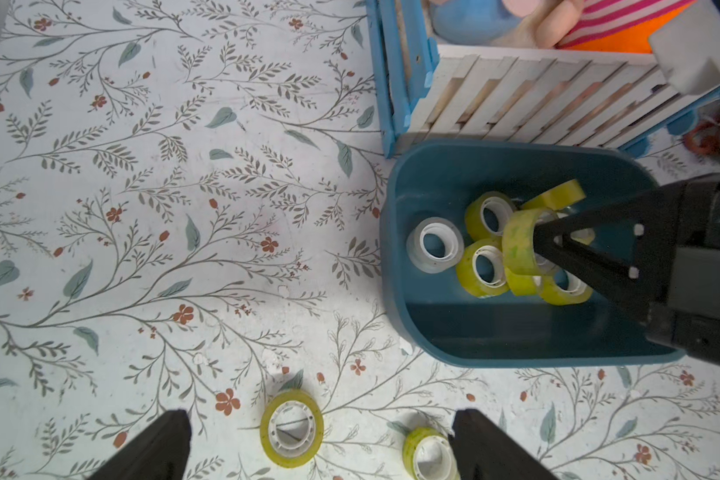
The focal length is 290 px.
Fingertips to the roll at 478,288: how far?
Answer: Measured at the fingertips, my distance to the roll at 478,288 is 215 mm.
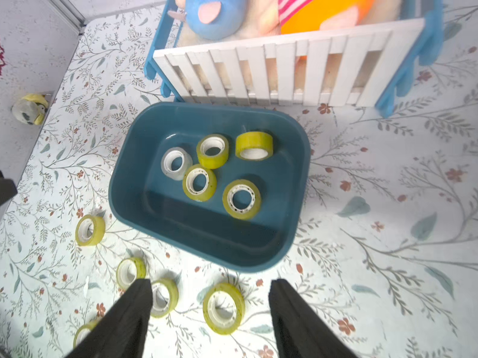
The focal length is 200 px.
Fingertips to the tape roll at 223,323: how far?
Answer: Measured at the fingertips, my distance to the tape roll at 223,323 is 179 mm.
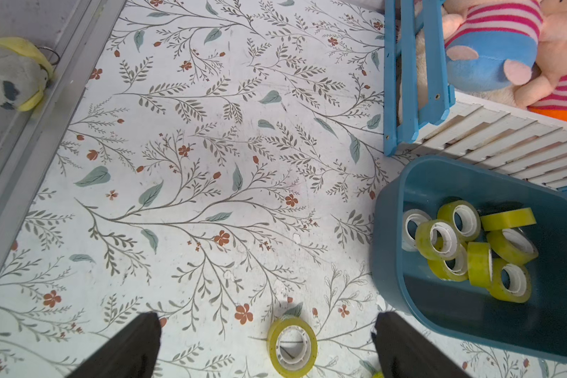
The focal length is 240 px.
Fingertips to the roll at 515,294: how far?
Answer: Measured at the fingertips, my distance to the roll at 515,294 is 346 mm.
